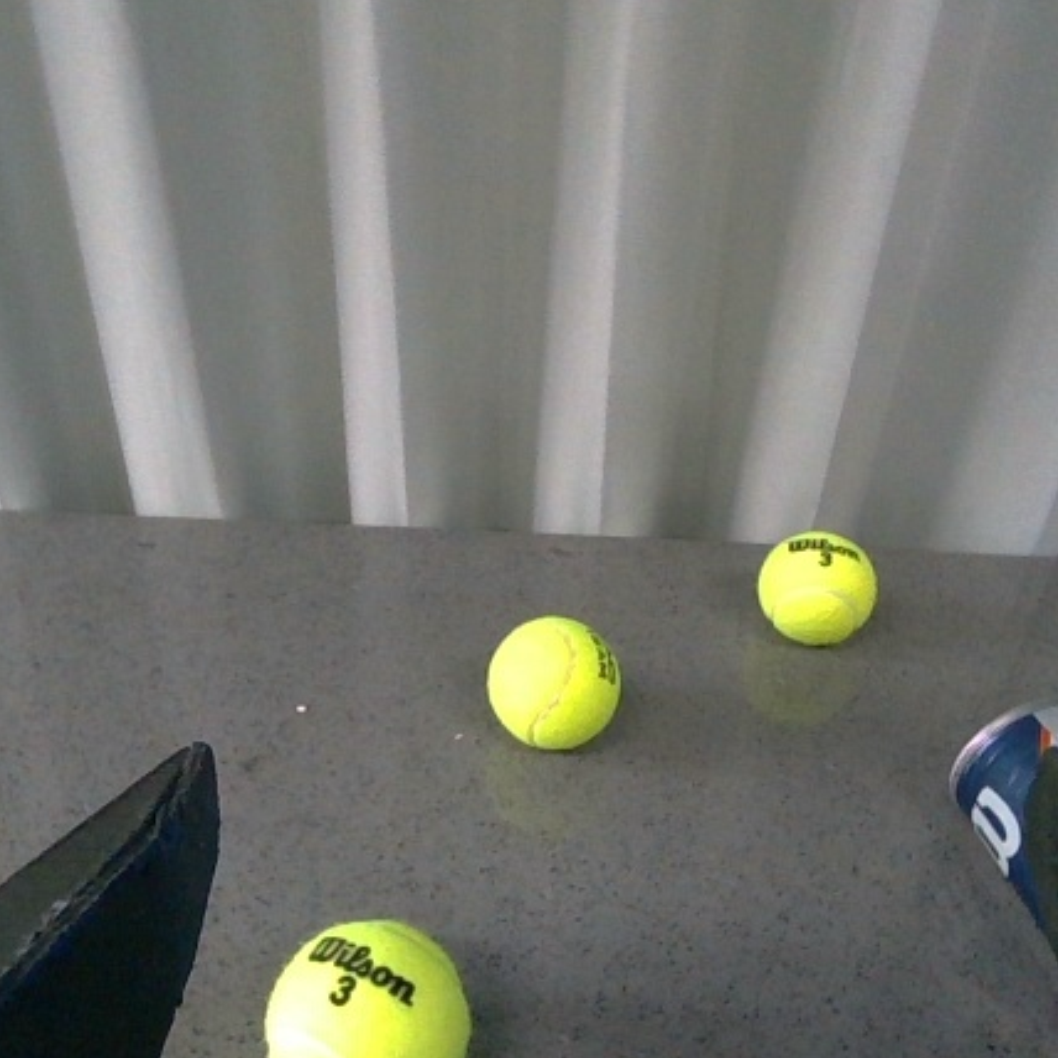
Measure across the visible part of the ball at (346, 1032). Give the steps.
Actual span ≈ 6.7 cm
Endpoints: (266, 1043), (470, 1016)
Span in the image = √((470 − 266)² + (1043 − 1016)²) = 206 px
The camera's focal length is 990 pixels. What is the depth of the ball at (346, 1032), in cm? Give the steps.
Distance = focal length × actual span / span in the image = 990 × 6.7 / 206 = 32.2 cm
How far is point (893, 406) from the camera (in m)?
0.658
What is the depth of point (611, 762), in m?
0.508
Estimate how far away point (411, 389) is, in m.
0.633
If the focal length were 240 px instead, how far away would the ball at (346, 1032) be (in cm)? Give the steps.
Distance = focal length × actual span / span in the image = 240 × 6.7 / 206 = 7.8 cm
